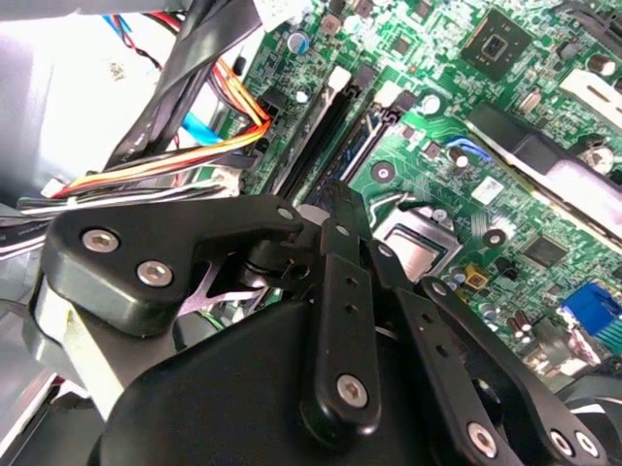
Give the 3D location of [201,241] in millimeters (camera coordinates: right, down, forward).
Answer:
(-26, 3, 91)

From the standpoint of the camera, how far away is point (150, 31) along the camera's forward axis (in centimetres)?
12.8

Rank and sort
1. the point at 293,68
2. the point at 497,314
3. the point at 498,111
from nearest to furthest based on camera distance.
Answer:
the point at 498,111 → the point at 293,68 → the point at 497,314

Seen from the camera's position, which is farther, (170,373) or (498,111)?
(498,111)

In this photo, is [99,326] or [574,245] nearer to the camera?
[99,326]

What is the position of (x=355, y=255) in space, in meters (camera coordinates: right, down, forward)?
(0.014, 0.008, 0.116)

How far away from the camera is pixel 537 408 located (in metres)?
0.09

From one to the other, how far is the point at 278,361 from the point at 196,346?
0.01 meters

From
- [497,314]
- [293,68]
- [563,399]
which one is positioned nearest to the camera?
[293,68]

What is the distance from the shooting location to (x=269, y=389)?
0.219 feet

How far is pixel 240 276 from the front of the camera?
113 millimetres

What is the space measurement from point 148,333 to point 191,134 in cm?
9.4

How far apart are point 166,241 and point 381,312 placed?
60mm

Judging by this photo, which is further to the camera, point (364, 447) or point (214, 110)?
point (214, 110)

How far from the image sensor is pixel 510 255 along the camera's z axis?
0.22m

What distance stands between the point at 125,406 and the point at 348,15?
0.521 ft

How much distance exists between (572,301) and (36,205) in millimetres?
279

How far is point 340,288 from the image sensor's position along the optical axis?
0.09m

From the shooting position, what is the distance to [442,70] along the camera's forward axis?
0.17 metres

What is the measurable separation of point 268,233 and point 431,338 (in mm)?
51

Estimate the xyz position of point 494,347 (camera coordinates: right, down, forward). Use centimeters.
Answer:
(5.1, 3.2, 10.5)

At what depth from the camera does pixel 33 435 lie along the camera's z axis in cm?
22.0

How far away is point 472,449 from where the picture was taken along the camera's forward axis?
6.3 centimetres
